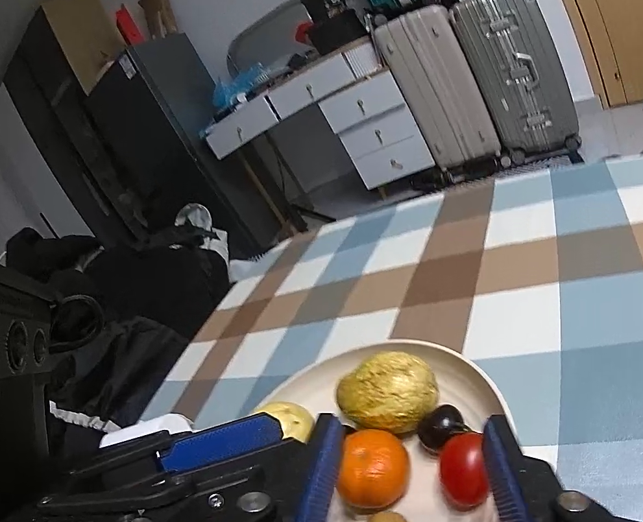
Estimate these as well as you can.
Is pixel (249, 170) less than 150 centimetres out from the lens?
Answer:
No
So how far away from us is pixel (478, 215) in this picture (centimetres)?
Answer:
38.2 centimetres
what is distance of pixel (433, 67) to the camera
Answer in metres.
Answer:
1.420 metres
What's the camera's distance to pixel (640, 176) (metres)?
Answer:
0.288 metres
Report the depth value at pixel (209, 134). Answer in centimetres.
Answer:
190.2 centimetres
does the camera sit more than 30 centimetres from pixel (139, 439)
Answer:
No
